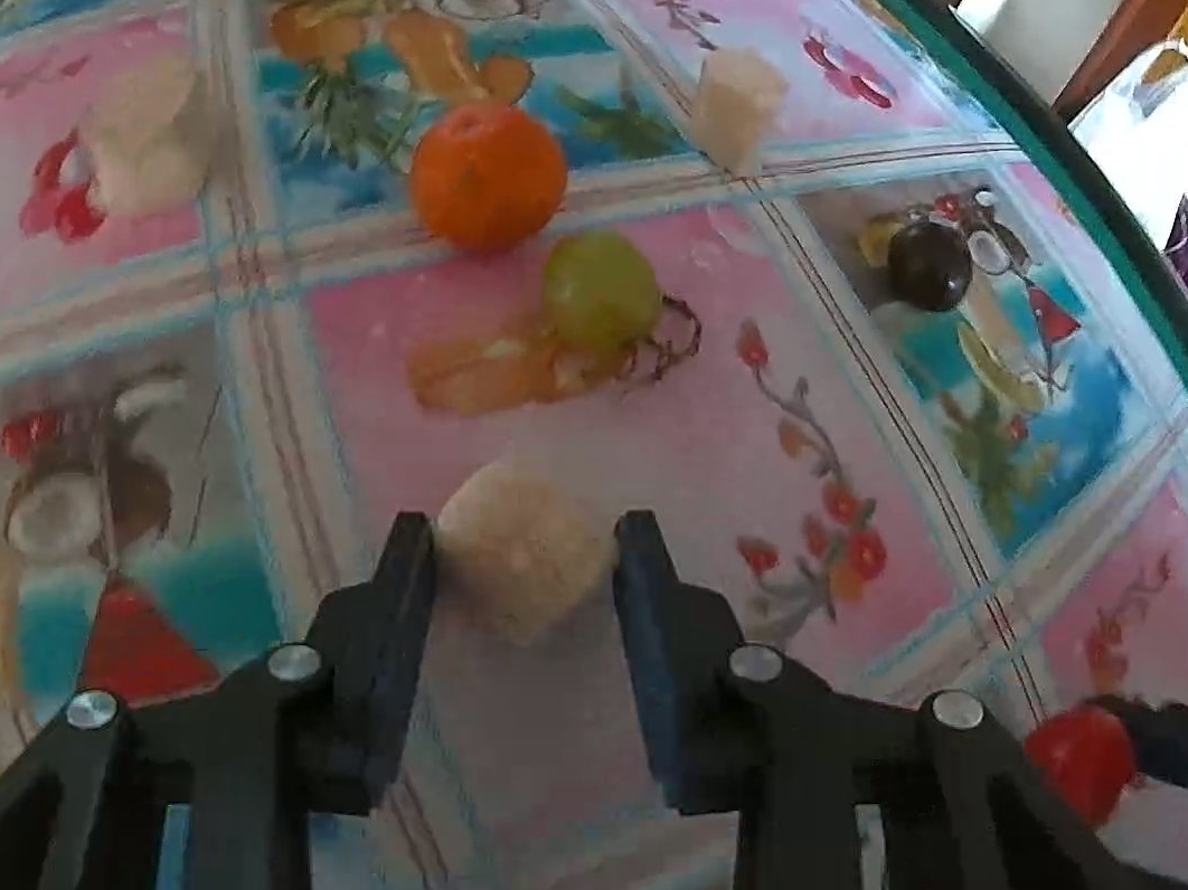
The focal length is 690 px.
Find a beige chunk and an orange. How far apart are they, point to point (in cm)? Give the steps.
Beige chunk: pixel (520, 551), depth ≈ 11.0 cm
Orange: pixel (489, 172), depth ≈ 14.7 cm
Gap in the image plane ≈ 7.3 cm
Depth gap = 14.7 - 11.0 = 3.7 cm
Total distance = √(gap in the image plane² + depth gap²) = √(7.3² + 3.7²) = 8.2 cm
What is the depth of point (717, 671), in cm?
7.8
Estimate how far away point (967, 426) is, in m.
0.162
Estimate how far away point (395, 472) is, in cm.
13.5
